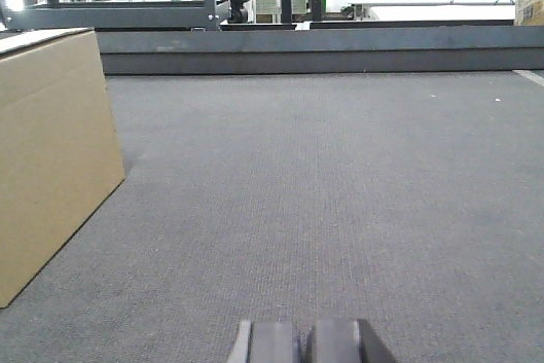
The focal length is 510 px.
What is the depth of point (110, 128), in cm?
53.1
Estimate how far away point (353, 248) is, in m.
0.420
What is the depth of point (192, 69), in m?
1.009
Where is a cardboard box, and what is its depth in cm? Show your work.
Location: (31, 152)
Edges: (46, 41), (46, 262)
Size in the image = 262 - 41 = 221 px
Actual size: about 18.0 cm
Distance = focal length * actual size / size in the image = 510 * 18.0 / 221 = 41.5 cm
